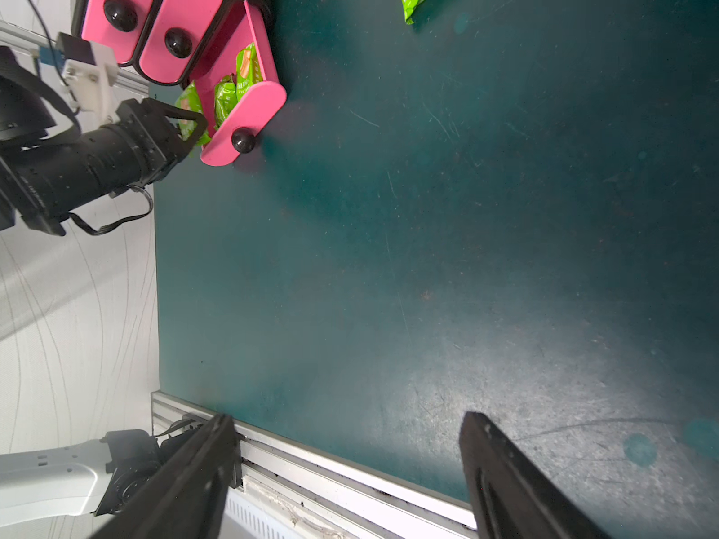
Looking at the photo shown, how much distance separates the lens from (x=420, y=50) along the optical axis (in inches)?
10.20

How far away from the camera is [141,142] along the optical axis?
0.958 feet

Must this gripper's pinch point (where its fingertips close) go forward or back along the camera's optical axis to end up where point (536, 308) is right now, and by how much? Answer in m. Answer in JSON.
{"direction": "forward", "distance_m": 0.114}

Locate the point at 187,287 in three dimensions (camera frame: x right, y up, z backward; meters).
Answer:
(-0.332, -0.032, -0.560)

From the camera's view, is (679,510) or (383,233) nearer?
(679,510)

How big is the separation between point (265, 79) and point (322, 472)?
42.1cm

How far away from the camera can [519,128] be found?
0.710ft

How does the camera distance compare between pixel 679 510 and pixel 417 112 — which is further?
pixel 417 112

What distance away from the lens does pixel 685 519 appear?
0.169 m

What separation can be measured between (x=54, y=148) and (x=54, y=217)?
0.057m

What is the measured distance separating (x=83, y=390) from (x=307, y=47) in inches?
31.38

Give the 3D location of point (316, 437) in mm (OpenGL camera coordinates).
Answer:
(-49, -176, -341)

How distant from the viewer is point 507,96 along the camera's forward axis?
0.724 feet

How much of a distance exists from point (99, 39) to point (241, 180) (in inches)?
8.34

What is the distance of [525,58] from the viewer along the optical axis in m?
0.214

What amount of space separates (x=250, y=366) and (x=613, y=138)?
1.425 feet

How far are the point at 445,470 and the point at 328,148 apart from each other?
0.988 feet

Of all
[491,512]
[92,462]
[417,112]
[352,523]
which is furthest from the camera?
[92,462]

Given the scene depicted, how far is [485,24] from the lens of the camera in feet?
0.752

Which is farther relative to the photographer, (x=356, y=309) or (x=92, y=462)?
(x=92, y=462)

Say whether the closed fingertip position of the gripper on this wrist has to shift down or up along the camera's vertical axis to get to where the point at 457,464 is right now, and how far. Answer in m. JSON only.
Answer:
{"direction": "down", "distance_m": 0.092}

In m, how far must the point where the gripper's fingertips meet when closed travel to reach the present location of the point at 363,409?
0.218

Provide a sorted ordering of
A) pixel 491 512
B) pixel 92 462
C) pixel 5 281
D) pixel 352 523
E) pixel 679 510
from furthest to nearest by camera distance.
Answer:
pixel 5 281
pixel 92 462
pixel 352 523
pixel 679 510
pixel 491 512

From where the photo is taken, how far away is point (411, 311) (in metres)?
0.267

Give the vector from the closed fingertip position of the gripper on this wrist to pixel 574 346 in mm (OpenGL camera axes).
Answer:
(138, 4, -102)

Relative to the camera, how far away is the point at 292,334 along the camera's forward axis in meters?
0.365

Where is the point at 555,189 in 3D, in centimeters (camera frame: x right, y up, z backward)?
(12.6, 4.9, -20.4)
